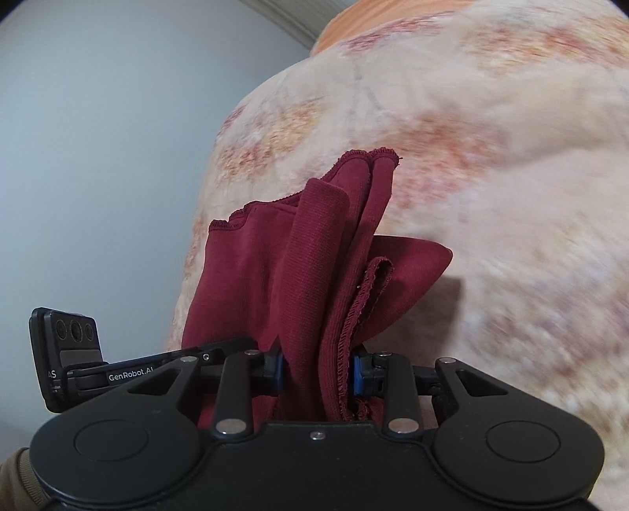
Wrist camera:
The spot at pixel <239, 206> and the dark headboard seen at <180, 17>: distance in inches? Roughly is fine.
This image doesn't seem to have a dark headboard in it.
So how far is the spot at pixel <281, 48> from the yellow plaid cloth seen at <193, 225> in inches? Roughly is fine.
I can't spot any yellow plaid cloth.
Check whether the camera can see a plain grey wall. (yes/no)
Yes.
